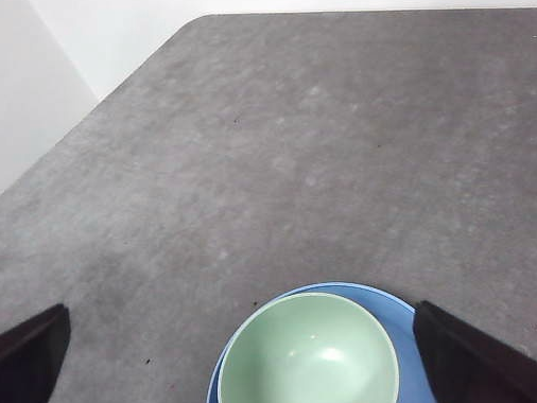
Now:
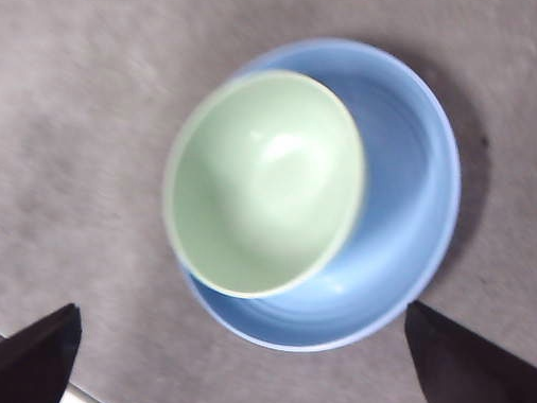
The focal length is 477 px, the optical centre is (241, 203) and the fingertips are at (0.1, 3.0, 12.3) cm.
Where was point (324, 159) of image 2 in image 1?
[358, 379]
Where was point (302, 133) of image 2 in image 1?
[345, 350]
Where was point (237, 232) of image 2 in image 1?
out of view
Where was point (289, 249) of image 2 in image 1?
out of view
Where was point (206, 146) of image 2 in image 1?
[262, 332]
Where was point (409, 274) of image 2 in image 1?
out of view
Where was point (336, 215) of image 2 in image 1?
out of view
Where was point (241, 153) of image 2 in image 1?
[287, 346]
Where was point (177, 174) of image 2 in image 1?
[233, 345]
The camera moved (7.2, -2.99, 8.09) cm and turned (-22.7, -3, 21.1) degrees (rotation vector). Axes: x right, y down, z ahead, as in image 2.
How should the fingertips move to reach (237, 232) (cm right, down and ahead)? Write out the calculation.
Match in image 1: out of view, so can't triangulate
Depth ≈ 33.4 cm
Right of the camera = (x - centre x) × depth / focal length = (237 - 241) × 33.4 / 477 = -0.3 cm
Down from the camera = (y - centre y) × depth / focal length = (232 - 203) × 33.4 / 477 = 2.0 cm
Offset = (right, down, depth) - fingertips = (-0.3, 2.0, 33.4) - (0.1, 3.0, 12.3) = (-0.4, -1.0, 21.1) cm
Is that point where the fingertips would close? no
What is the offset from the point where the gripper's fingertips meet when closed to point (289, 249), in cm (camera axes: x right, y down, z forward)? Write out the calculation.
Match in image 1: out of view, so can't triangulate
Depth ≈ 31.9 cm
Right of the camera = (x - centre x) × depth / focal length = (289 - 241) × 31.9 / 477 = 3.2 cm
Down from the camera = (y - centre y) × depth / focal length = (249 - 203) × 31.9 / 477 = 3.1 cm
Offset = (right, down, depth) - fingertips = (3.2, 3.1, 31.9) - (0.1, 3.0, 12.3) = (3.1, 0.1, 19.6) cm
Is that point where the fingertips would close? no
